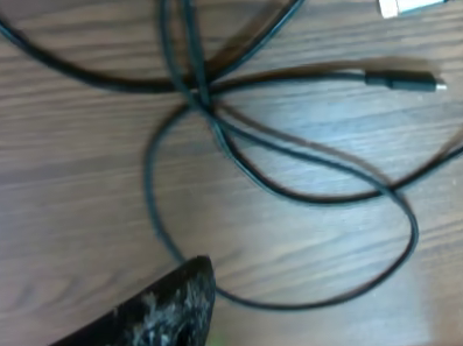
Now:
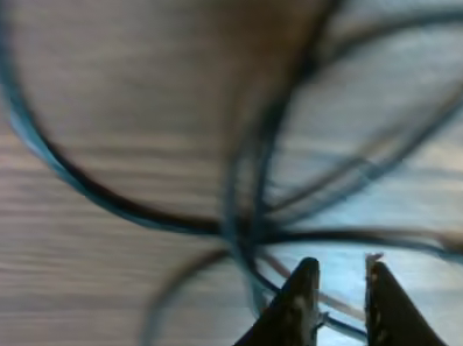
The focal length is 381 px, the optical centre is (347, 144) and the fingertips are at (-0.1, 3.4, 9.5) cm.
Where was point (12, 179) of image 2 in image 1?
out of view
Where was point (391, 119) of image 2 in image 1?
out of view
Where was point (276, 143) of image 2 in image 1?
[198, 0]
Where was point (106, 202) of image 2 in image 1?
[73, 75]
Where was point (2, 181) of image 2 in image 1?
out of view
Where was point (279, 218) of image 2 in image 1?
[221, 69]
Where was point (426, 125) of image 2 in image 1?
out of view
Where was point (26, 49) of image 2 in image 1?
out of view
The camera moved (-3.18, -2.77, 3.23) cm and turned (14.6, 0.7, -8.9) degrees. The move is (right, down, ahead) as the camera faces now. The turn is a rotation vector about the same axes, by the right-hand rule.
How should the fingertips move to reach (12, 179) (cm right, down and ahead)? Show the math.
Same point in image 1: out of view, so can't triangulate
Estimated depth ≈ 13.8 cm
Right of the camera ≈ -12.3 cm
Down from the camera ≈ 1.3 cm
Offset = (right, down, depth) − fingertips = (-12.3, 1.3, 13.8) − (-0.1, 3.4, 9.5) = (-12.2, -2.1, 4.3) cm
Would the fingertips close on that exact spot? no
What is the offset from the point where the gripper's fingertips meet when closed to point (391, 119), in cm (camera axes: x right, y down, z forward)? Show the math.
Same point in image 1: out of view, so can't triangulate
Estimated depth ≈ 13.8 cm
Right of the camera = (x − centre x) × depth / focal length = (391 − 347) × 13.8 / 381 = 1.6 cm
Down from the camera = (y − centre y) × depth / focal length = (119 − 144) × 13.8 / 381 = -0.9 cm
Offset = (right, down, depth) − fingertips = (1.6, -0.9, 13.8) − (-0.1, 3.4, 9.5) = (1.7, -4.3, 4.3) cm
Would the fingertips close on that exact spot? no
